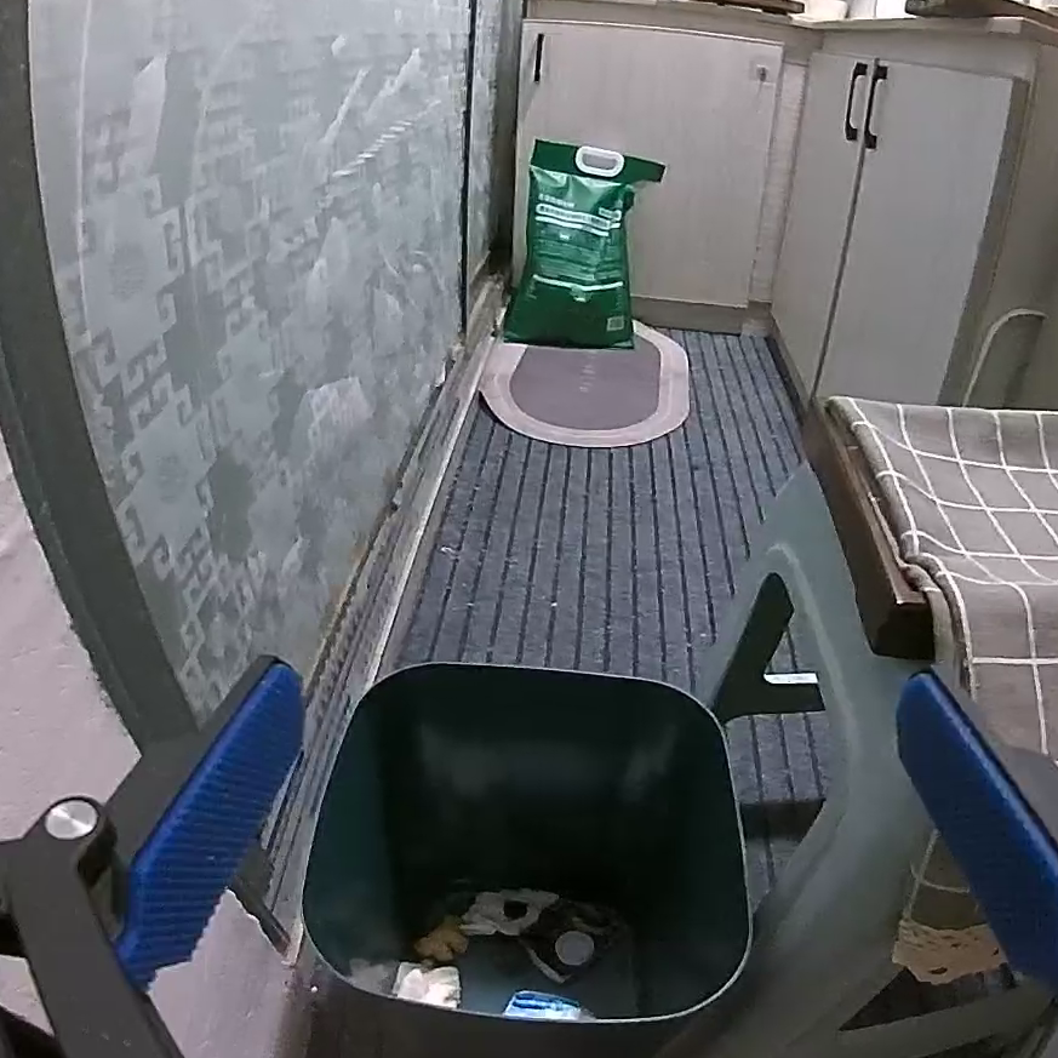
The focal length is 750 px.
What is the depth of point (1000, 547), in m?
0.314
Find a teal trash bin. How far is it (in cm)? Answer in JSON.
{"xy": [469, 777], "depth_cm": 48.5}
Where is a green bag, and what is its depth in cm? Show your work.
Location: (571, 301)
Opposite edges: (569, 346), (599, 148)
Span in the image = √((599 - 569)² + (346 - 148)²) = 200 px
Physical span ≈ 41.8 cm
Depth = focal length · physical span / span in the image = 750 · 41.8 / 200 = 156.7 cm
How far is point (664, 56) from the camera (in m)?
1.342
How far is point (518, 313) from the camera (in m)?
1.511
